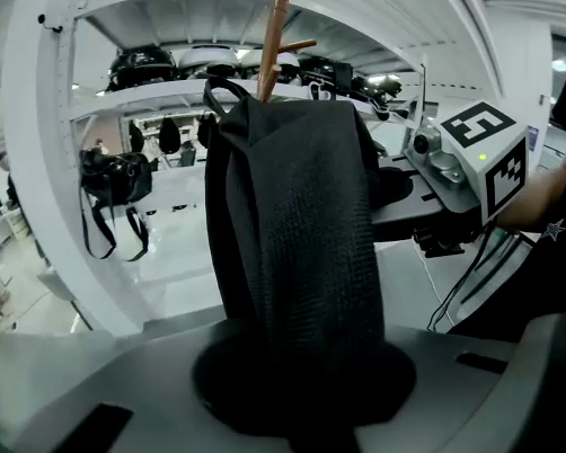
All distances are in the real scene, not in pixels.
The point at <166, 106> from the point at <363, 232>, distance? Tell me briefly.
Close to 131.4 cm.
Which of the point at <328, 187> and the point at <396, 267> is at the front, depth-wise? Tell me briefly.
Should be the point at <328, 187>.
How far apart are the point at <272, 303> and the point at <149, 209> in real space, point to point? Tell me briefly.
Around 78.8 cm.
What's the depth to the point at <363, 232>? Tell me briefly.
Approximately 6.6 cm.
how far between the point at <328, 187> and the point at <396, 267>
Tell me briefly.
Straight line: 165.0 cm.
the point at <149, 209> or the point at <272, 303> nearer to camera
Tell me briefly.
The point at <272, 303> is closer to the camera.
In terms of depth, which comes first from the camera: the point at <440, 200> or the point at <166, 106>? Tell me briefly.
The point at <440, 200> is closer.
